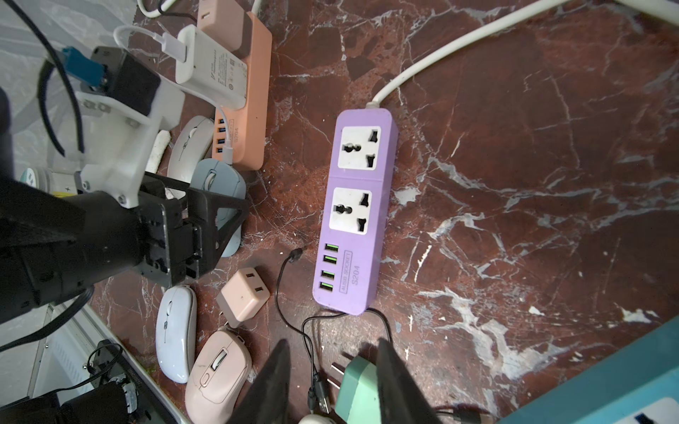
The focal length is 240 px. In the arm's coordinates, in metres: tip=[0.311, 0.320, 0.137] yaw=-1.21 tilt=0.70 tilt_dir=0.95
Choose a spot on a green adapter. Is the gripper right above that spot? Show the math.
Green adapter: pixel (358, 389)
Spot straight below the gripper: (394, 289)
Error right in the image ≈ -0.024 m
Error up in the image ≈ -0.070 m
Image right, in the arm's axes = (cos(yaw), sin(yaw)) = (cos(-1.21), sin(-1.21)) = (0.353, -0.936)
Image up, in the arm's axes = (-sin(yaw), cos(yaw)) = (0.936, 0.353)
Move = error right × image right + error up × image up = -0.024 × (0.353, -0.936) + (-0.070) × (0.936, 0.353) = (-0.074, -0.002) m
Goal = tip + move = (0.311, 0.320) + (-0.074, -0.002) = (0.237, 0.318) m
Length of the move = √((-0.074)² + (-0.002)²) = 0.074 m
Lined up (within 0.02 m)? 0.074 ≥ 0.02, so no
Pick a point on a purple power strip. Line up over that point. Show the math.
Purple power strip: pixel (354, 219)
Spot straight below the gripper: (394, 289)
Error right in the image ≈ -0.026 m
Error up in the image ≈ 0.056 m
Image right, in the arm's axes = (cos(yaw), sin(yaw)) = (cos(-1.21), sin(-1.21)) = (0.353, -0.936)
Image up, in the arm's axes = (-sin(yaw), cos(yaw)) = (0.936, 0.353)
Move = error right × image right + error up × image up = -0.026 × (0.353, -0.936) + 0.056 × (0.936, 0.353) = (0.043, 0.044) m
Goal = tip + move = (0.311, 0.320) + (0.043, 0.044) = (0.354, 0.364) m
Length of the move = √(0.043² + 0.044²) = 0.062 m
Lined up before moving (within 0.02 m)? 0.062 ≥ 0.02, so no
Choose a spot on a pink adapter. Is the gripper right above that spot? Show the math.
Pink adapter: pixel (242, 293)
Spot straight below the gripper: (394, 289)
Error right in the image ≈ -0.149 m
Error up in the image ≈ -0.012 m
Image right, in the arm's axes = (cos(yaw), sin(yaw)) = (cos(-1.21), sin(-1.21)) = (0.353, -0.936)
Image up, in the arm's axes = (-sin(yaw), cos(yaw)) = (0.936, 0.353)
Move = error right × image right + error up × image up = -0.149 × (0.353, -0.936) + (-0.012) × (0.936, 0.353) = (-0.064, 0.135) m
Goal = tip + move = (0.311, 0.320) + (-0.064, 0.135) = (0.247, 0.455) m
Length of the move = √((-0.064)² + 0.135²) = 0.149 m
Lined up (within 0.02 m)? 0.149 ≥ 0.02, so no
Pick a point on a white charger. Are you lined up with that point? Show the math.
White charger: pixel (210, 69)
Spot straight below the gripper: (394, 289)
Error right in the image ≈ -0.146 m
Error up in the image ≈ 0.185 m
Image right, in the arm's axes = (cos(yaw), sin(yaw)) = (cos(-1.21), sin(-1.21)) = (0.353, -0.936)
Image up, in the arm's axes = (-sin(yaw), cos(yaw)) = (0.936, 0.353)
Move = error right × image right + error up × image up = -0.146 × (0.353, -0.936) + 0.185 × (0.936, 0.353) = (0.122, 0.202) m
Goal = tip + move = (0.311, 0.320) + (0.122, 0.202) = (0.433, 0.522) m
Length of the move = √(0.122² + 0.202²) = 0.236 m
Lined up (within 0.02 m)? 0.236 ≥ 0.02, so no
